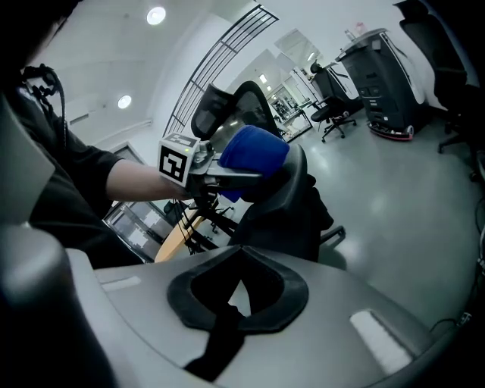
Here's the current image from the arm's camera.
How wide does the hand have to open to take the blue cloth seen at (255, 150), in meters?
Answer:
0.099 m
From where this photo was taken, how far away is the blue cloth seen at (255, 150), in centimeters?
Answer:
18.5 cm
